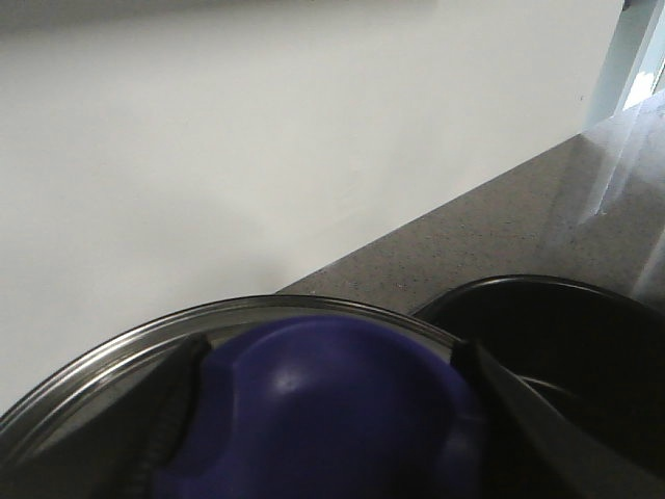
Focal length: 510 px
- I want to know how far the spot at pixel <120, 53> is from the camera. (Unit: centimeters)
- 28.7 cm.
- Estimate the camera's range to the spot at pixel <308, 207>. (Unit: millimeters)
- 456 mm.
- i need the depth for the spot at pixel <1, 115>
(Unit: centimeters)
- 26.3 cm.
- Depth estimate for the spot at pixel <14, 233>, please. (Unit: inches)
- 11.6 in.
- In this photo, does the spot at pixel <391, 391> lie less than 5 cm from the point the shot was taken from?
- Nope.
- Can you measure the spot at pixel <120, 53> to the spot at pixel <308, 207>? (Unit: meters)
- 0.210 m.
